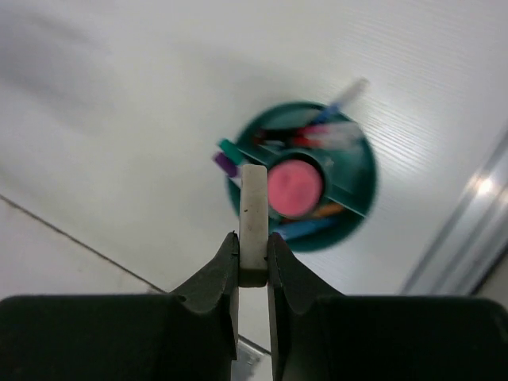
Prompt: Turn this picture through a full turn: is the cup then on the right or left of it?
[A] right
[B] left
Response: A

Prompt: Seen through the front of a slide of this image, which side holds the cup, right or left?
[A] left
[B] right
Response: B

